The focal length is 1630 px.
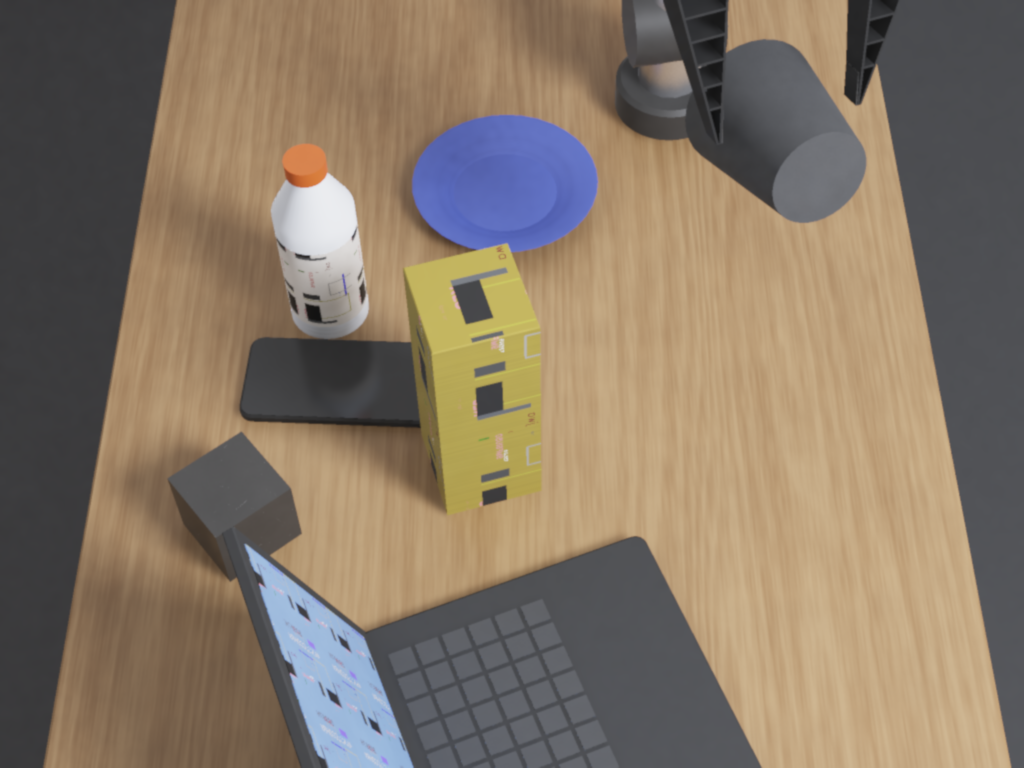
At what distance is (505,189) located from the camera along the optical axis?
133.8 cm

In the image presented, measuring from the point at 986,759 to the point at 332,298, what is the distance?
0.562m

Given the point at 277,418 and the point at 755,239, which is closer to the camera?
the point at 277,418

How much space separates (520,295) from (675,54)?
366 millimetres

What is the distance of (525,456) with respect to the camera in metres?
1.130

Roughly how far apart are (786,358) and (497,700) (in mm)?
358

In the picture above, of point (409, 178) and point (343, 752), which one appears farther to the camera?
point (409, 178)

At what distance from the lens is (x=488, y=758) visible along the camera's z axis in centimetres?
104.3

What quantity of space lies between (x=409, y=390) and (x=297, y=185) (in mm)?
179

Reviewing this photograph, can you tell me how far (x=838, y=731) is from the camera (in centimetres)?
106.2

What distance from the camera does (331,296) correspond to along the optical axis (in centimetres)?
121.6

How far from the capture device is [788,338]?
4.097 ft

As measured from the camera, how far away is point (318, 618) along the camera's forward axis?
1.005 meters

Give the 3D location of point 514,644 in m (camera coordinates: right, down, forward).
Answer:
(0.002, 0.174, 1.088)

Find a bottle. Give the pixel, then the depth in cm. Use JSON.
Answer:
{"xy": [319, 247], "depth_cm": 116.9}

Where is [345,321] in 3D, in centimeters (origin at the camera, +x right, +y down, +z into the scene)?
(-12.7, -4.8, 124.5)

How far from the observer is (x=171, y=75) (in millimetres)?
1429

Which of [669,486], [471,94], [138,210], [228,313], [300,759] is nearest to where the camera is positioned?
[300,759]

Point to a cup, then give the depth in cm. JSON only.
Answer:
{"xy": [781, 133], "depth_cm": 97.4}
